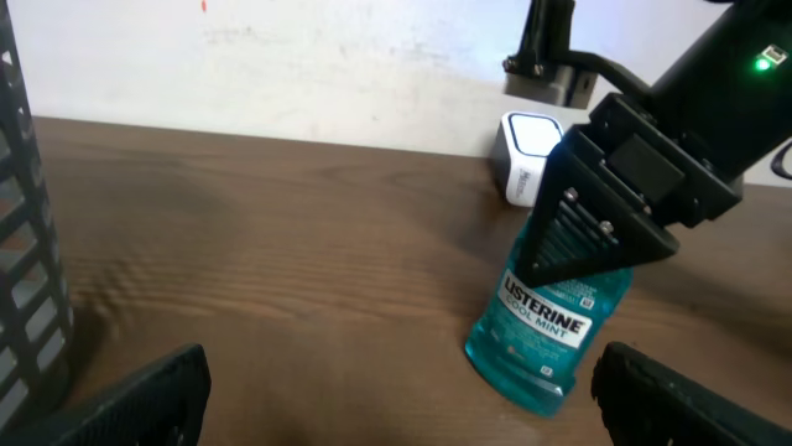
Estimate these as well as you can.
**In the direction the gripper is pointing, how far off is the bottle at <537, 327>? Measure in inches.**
About 4.7 inches

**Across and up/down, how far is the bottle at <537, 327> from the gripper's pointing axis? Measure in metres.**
0.085 metres right / 0.091 metres down

